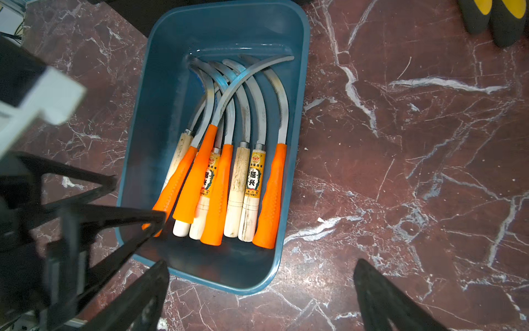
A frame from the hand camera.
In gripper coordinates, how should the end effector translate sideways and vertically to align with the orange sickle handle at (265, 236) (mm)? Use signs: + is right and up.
6, -121
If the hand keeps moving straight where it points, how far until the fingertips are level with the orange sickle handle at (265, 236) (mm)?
135
